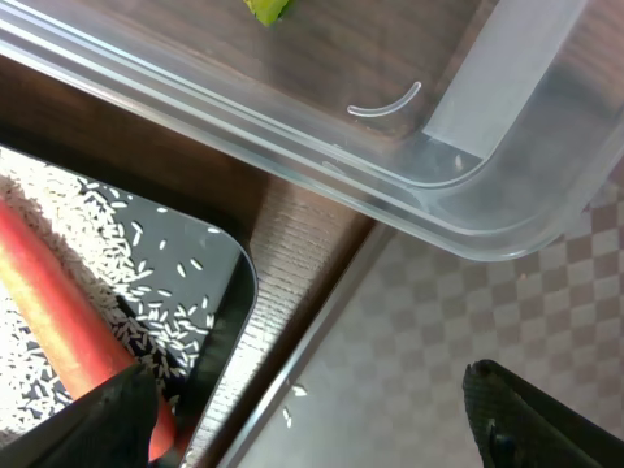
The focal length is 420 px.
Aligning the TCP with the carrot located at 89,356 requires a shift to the left.
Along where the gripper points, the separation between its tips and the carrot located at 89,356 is 3 in.
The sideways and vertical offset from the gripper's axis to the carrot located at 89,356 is 4 in left and 2 in down.
